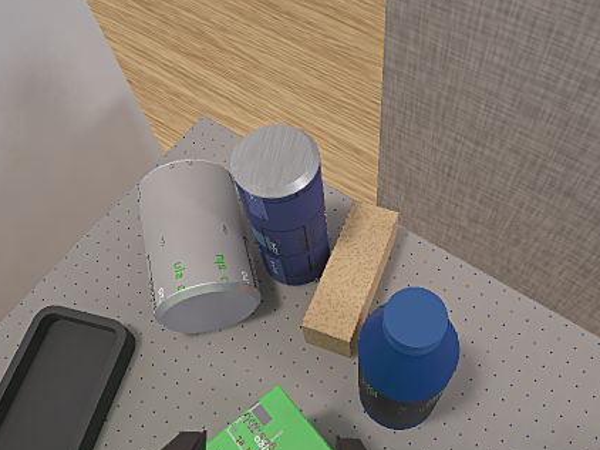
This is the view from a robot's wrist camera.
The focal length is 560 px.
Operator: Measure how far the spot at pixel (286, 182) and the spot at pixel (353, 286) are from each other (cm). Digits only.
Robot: 10.4
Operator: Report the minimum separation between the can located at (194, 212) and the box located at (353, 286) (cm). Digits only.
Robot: 3.6
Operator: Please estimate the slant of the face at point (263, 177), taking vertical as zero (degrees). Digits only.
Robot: 90
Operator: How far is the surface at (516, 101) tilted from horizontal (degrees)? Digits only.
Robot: 90
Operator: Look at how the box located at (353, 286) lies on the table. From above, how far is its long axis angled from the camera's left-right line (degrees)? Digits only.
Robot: 68
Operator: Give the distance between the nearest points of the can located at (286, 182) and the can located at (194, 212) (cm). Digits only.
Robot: 0.6
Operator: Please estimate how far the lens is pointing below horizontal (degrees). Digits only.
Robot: 60
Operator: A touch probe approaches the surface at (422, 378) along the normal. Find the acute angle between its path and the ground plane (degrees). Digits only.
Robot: 26
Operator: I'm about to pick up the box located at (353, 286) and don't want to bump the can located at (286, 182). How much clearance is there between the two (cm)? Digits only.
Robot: 0.6
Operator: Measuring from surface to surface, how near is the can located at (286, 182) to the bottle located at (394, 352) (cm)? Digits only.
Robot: 7.5
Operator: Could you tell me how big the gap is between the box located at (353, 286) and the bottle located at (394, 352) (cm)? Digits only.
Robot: 1.2
